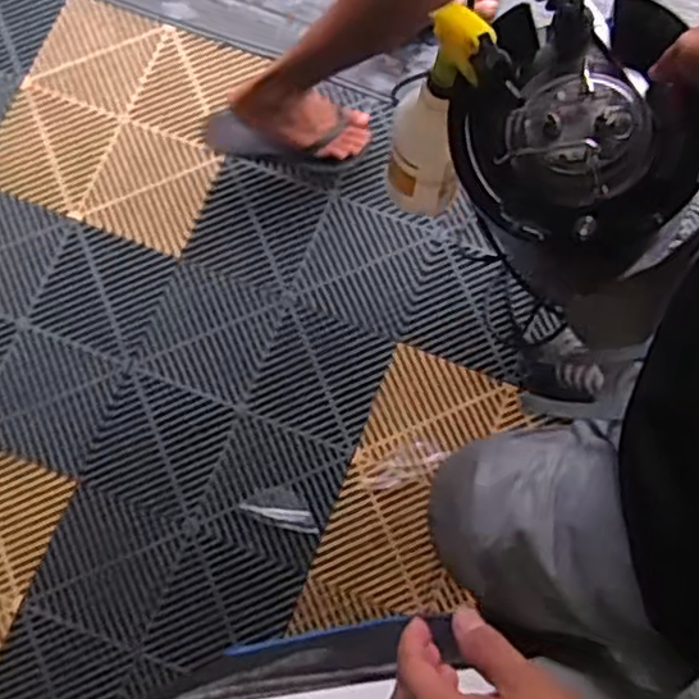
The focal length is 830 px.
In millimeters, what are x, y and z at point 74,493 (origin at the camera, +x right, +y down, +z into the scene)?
(-421, 219, 1318)

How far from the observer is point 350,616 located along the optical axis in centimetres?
126.8

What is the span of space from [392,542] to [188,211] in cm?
62.5

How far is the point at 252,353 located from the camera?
1343 millimetres

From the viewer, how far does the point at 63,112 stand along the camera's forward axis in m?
1.416

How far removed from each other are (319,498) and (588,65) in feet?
2.705

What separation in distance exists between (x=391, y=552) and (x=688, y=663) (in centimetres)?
75.7

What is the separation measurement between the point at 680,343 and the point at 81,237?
43.07 inches

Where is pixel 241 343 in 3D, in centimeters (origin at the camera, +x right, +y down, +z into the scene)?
(-17.3, -1.0, 134.6)

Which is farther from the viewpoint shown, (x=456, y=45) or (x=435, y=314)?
(x=435, y=314)

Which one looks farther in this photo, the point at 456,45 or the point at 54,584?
the point at 54,584

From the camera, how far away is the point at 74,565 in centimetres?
130.1

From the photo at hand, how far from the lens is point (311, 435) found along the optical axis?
1315 mm

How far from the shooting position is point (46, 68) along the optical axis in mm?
1432

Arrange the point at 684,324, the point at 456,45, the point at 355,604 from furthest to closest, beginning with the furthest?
the point at 355,604, the point at 456,45, the point at 684,324

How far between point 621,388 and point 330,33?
2.047ft

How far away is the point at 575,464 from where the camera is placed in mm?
651

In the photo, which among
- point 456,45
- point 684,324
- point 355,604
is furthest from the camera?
point 355,604

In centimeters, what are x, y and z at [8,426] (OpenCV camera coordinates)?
(-52.9, 11.8, 133.0)

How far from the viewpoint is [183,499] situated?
4.276ft

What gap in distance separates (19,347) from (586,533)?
1031 millimetres

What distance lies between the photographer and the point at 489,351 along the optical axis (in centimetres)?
130.5

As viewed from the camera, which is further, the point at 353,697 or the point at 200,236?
the point at 200,236
